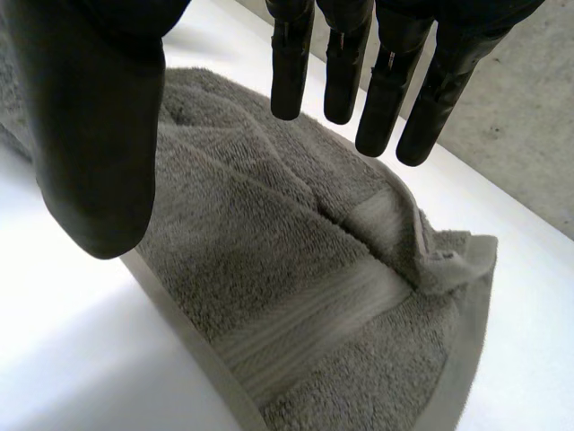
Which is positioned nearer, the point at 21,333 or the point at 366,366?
the point at 21,333

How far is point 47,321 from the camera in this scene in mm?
150

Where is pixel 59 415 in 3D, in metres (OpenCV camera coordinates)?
(-0.083, 0.075, 0.129)

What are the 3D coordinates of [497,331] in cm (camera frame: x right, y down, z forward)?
(16.5, 9.2, 27.1)

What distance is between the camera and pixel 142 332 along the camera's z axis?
0.528ft

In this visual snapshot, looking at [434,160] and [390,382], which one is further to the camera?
[434,160]

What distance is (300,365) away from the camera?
0.18m

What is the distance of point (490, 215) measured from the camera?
492 millimetres

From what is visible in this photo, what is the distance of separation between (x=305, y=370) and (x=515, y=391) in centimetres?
15.4

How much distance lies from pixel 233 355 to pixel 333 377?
5.3 centimetres

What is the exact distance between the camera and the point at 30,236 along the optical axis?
17.1cm

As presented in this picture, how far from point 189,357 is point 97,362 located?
0.125 ft

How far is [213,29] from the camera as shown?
0.63m

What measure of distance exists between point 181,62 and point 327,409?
0.45 metres

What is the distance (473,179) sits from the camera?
2.007ft

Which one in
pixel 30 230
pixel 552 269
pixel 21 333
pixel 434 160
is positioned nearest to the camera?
pixel 21 333

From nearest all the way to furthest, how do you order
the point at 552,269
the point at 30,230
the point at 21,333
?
the point at 21,333, the point at 30,230, the point at 552,269

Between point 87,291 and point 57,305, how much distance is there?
0.01 metres

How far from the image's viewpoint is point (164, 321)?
16.8cm

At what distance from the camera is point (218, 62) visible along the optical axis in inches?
20.48

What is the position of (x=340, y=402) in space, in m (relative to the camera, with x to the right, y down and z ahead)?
(0.028, 0.094, 0.173)

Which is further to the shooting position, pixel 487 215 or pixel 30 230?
pixel 487 215

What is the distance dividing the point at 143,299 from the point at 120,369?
0.03m
